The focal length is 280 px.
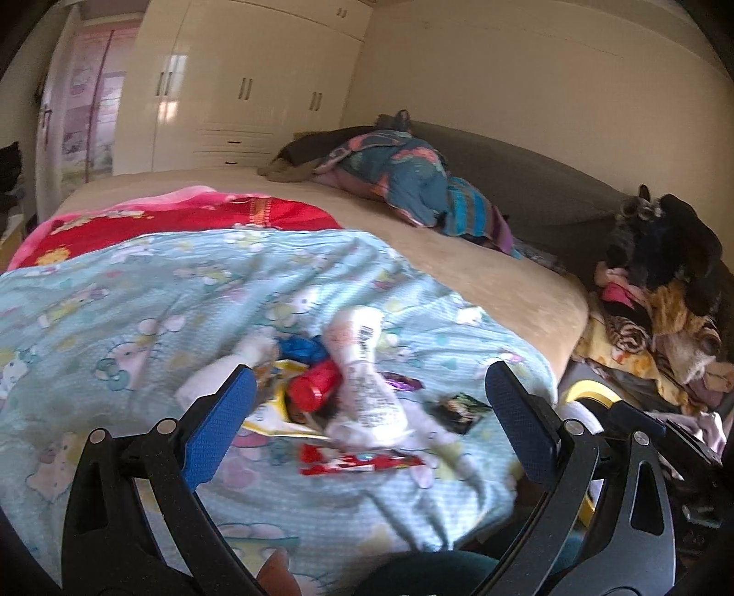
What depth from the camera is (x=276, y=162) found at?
153.1 centimetres

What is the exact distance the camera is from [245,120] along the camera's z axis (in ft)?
7.094

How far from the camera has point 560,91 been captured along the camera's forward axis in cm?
124.1

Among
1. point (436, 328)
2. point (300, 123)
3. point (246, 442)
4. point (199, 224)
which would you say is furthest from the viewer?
point (300, 123)

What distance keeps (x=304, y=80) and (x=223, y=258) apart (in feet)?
9.263

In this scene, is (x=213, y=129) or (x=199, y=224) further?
(x=213, y=129)

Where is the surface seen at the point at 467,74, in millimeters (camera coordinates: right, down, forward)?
(827, -1795, 1714)

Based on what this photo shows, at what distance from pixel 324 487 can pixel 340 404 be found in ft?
0.256

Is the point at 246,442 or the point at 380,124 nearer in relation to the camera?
the point at 246,442

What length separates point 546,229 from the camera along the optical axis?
4.564ft

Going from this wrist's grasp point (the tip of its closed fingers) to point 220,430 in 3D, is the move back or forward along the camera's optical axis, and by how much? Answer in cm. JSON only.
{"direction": "back", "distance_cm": 5.6}

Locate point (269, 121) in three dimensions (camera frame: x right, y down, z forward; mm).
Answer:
(-970, -1701, 2332)

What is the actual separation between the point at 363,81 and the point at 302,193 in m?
2.257

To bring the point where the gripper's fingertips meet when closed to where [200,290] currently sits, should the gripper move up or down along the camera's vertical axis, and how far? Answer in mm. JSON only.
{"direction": "up", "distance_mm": 37}

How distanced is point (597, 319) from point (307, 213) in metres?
1.154

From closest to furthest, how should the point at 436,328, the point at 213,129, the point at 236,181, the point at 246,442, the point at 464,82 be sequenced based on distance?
the point at 246,442
the point at 436,328
the point at 236,181
the point at 464,82
the point at 213,129

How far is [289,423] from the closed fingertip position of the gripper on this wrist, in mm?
136

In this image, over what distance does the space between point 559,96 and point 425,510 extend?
2292 mm

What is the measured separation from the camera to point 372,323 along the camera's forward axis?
30.1 centimetres

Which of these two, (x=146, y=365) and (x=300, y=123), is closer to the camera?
(x=146, y=365)

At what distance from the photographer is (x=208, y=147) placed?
2.073 meters

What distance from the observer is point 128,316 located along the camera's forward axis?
26.9cm

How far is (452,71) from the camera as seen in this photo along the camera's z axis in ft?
5.896

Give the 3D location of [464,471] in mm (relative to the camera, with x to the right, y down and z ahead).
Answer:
(98, 182, 231)

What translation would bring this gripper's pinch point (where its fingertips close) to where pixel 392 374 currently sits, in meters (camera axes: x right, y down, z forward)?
(0.027, 0.054, 0.162)

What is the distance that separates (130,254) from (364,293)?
0.443 metres

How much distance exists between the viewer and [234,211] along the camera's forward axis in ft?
2.222
